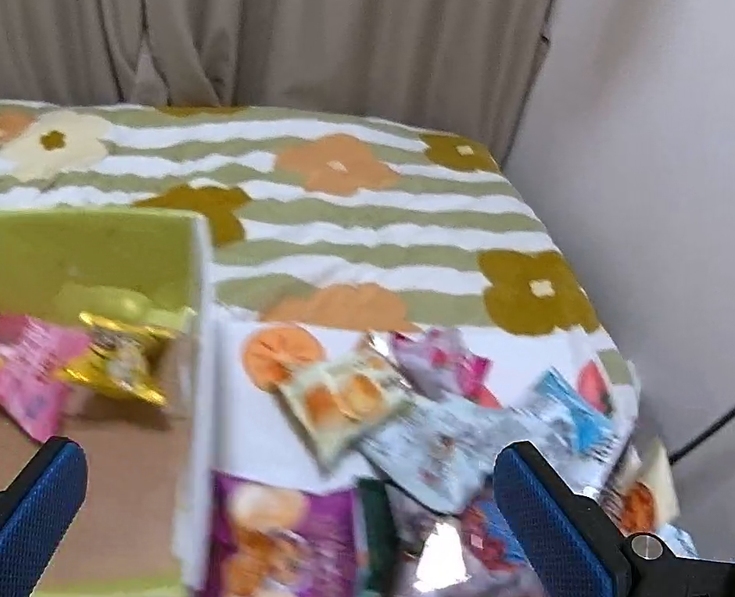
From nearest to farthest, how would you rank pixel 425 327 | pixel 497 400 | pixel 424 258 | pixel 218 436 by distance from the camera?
pixel 218 436
pixel 497 400
pixel 425 327
pixel 424 258

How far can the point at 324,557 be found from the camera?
0.914ft

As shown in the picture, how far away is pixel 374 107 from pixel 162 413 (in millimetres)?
1291

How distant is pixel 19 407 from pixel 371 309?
60.7 cm

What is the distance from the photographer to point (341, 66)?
51.66 inches

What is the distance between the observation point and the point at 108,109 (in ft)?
3.72

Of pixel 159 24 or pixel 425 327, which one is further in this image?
pixel 159 24

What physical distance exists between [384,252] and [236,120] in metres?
0.62

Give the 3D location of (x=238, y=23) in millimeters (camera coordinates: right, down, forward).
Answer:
(-329, -772, 1154)

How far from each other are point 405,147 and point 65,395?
115.9 cm

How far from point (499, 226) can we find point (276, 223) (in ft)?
1.72

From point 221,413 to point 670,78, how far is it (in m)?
1.12

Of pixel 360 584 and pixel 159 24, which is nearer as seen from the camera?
pixel 360 584

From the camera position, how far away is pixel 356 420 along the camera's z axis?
396mm

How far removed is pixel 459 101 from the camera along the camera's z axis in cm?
146.8

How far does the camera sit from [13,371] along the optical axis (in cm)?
31.9

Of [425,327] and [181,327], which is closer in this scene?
[181,327]

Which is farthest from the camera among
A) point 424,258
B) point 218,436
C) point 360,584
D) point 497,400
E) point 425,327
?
point 424,258

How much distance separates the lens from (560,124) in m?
1.30

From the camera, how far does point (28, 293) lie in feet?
1.25

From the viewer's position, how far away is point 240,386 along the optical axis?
441 mm

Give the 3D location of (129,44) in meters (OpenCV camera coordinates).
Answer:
(-0.629, -0.717, 1.084)

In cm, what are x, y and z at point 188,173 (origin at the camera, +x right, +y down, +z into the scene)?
(-40.5, -29.5, 103.4)
